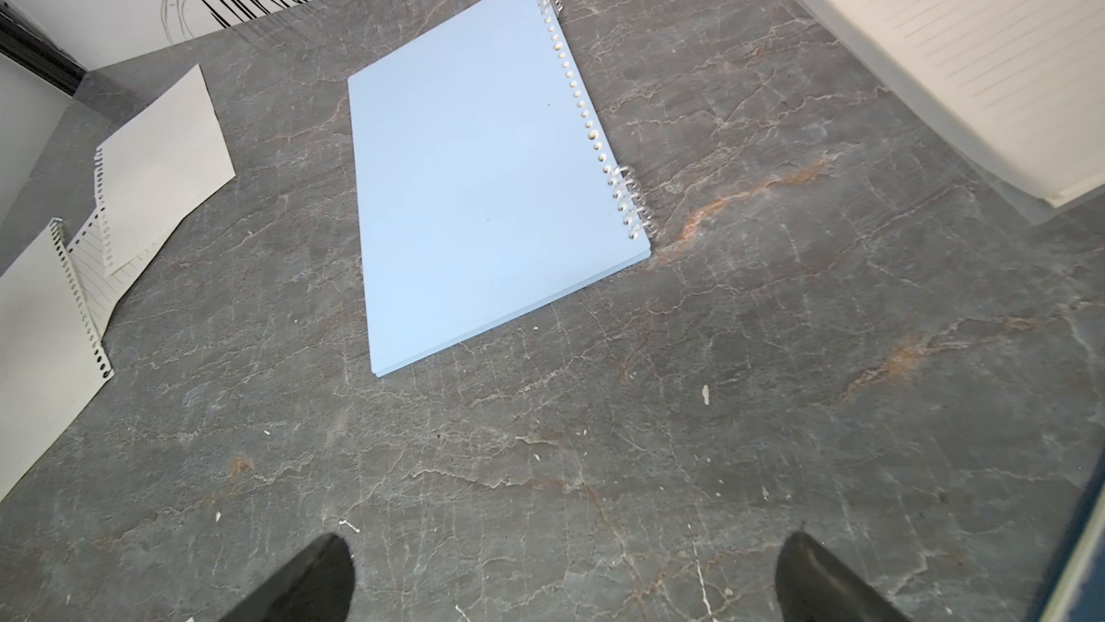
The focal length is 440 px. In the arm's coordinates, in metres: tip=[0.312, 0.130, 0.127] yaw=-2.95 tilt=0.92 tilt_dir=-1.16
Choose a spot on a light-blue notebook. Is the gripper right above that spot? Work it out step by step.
Light-blue notebook: pixel (502, 214)
Spot straight below the gripper: (638, 536)
Offset right in the picture ≈ -0.077 m
Offset up in the picture ≈ 0.175 m
Picture right, in the arm's axes = (cos(yaw), sin(yaw)) = (cos(-2.95), sin(-2.95)) = (-0.982, -0.190)
Picture up, in the arm's axes = (-sin(yaw), cos(yaw)) = (0.190, -0.982)
Move = offset right × picture right + offset up × picture up = -0.077 × (-0.982, -0.190) + 0.175 × (0.190, -0.982) = (0.109, -0.157) m
Goal = tip + move = (0.312, 0.130) + (0.109, -0.157) = (0.421, -0.027) m
Length of the move = √(0.109² + (-0.157)²) = 0.191 m
Lined up (within 0.02 m)? 0.191 ≥ 0.02, so no
